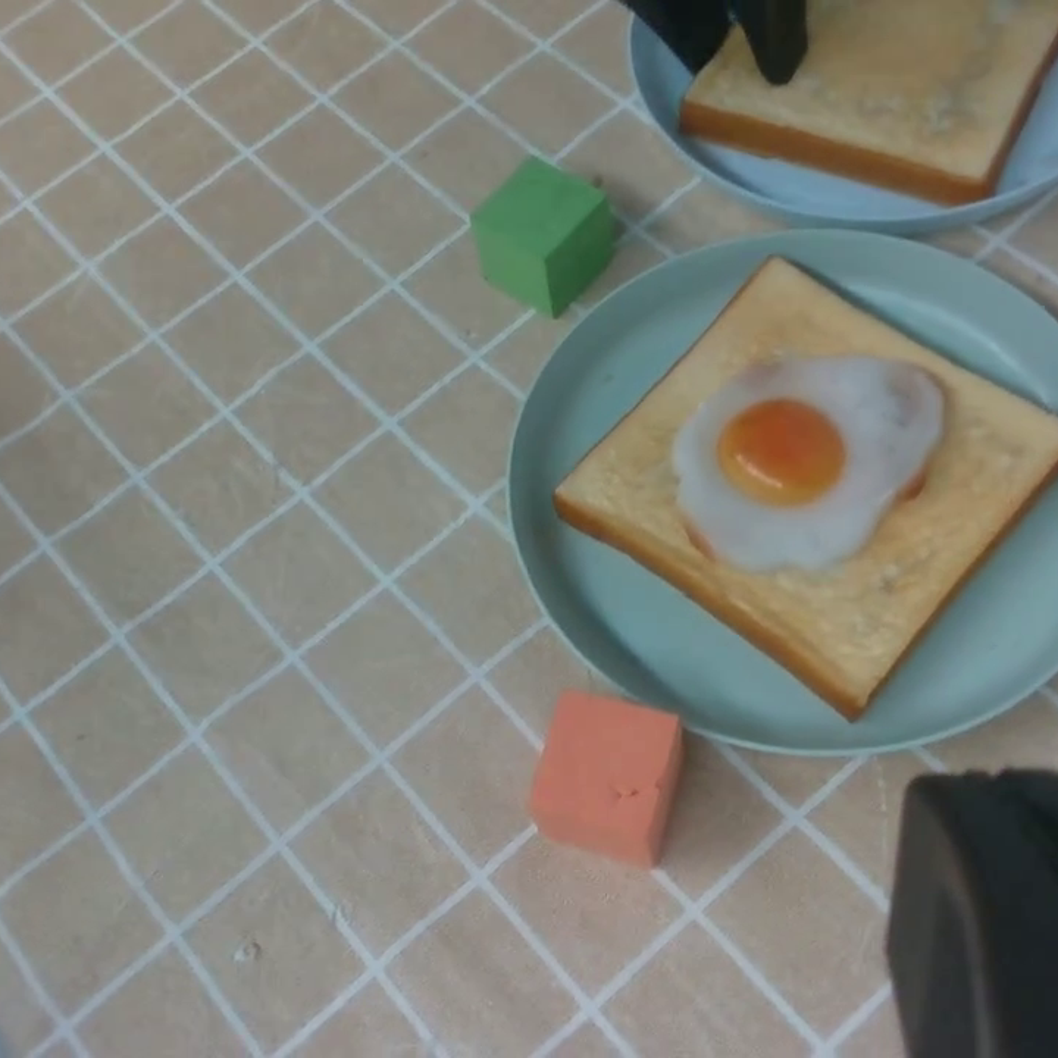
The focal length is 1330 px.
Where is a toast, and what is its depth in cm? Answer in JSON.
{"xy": [835, 622], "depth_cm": 39.1}
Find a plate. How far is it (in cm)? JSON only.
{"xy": [1017, 622], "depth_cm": 39.5}
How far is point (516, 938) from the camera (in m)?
0.382
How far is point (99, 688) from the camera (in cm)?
44.1
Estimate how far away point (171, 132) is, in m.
0.557
